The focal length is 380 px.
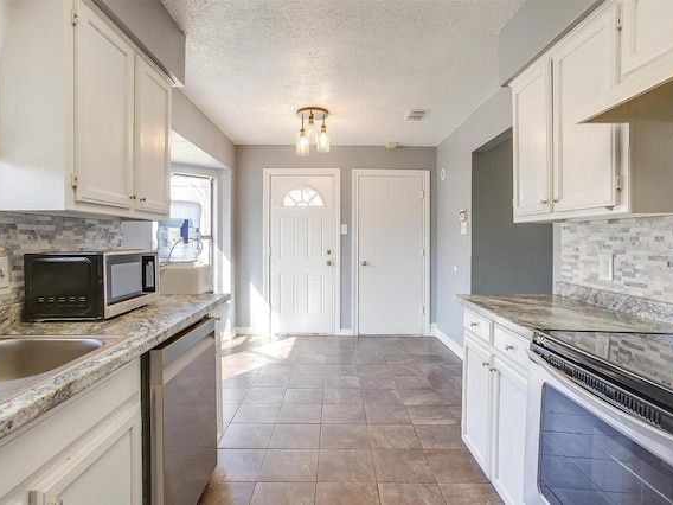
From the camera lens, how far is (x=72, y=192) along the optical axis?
137 centimetres

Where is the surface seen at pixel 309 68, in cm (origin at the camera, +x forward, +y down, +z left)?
(265, -130, 19)

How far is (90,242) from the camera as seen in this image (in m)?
1.95

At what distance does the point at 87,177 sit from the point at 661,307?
2.27m

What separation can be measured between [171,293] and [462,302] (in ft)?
6.61

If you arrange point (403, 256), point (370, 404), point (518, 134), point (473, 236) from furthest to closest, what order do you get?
1. point (403, 256)
2. point (473, 236)
3. point (370, 404)
4. point (518, 134)

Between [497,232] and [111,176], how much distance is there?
3228 millimetres

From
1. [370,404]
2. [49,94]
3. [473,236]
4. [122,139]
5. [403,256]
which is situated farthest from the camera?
[403,256]

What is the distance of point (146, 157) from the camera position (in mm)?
1873

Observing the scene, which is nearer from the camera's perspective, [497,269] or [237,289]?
[497,269]

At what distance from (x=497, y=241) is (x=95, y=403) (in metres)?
3.47

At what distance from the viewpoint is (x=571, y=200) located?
159 centimetres

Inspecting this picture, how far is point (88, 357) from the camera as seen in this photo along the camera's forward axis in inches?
40.7

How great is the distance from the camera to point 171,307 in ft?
5.88

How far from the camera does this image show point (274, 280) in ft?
15.6

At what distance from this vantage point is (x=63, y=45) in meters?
1.32

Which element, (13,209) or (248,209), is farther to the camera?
(248,209)

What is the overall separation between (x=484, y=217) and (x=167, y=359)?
10.2 ft

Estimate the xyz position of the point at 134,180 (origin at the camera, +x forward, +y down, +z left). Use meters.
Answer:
(1.78, -0.33, 0.94)

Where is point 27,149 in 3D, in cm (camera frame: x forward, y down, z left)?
(134, -36, 107)

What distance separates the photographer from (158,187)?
2013mm

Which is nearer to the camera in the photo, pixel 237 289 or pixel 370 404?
pixel 370 404

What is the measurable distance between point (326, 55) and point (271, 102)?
968 mm
